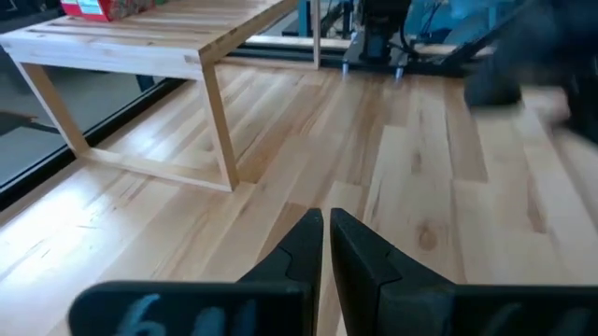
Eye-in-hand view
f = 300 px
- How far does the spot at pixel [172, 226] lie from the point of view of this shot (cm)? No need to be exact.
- 33 cm
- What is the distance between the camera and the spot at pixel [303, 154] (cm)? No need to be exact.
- 41 cm
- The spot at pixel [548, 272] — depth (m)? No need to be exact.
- 0.26 m
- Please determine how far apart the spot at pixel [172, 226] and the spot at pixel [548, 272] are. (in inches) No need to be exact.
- 14 in
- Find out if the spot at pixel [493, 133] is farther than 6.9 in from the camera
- yes
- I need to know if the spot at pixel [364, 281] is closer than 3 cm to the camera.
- no
